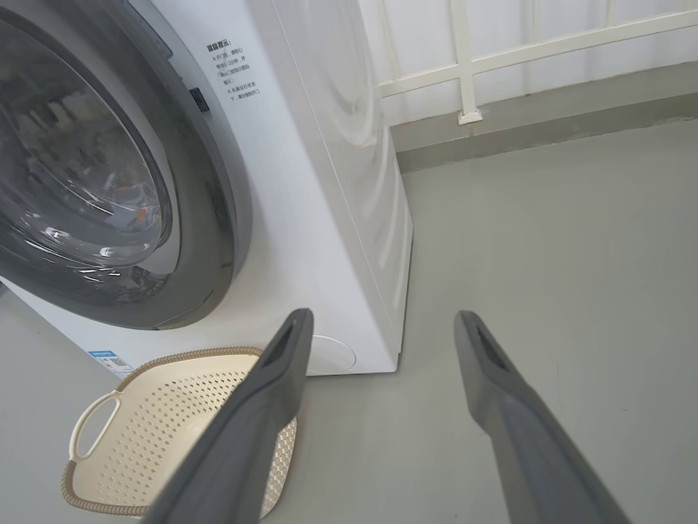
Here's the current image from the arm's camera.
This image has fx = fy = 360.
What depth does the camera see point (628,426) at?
14.5 inches
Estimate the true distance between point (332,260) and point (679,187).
27.4 inches
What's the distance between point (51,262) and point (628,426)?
28.7 inches
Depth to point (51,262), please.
18.6 inches
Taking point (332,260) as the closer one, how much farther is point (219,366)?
5.9 inches
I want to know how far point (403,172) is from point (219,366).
27.9 inches
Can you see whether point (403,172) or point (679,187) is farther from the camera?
point (403,172)
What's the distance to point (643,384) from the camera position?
15.5 inches
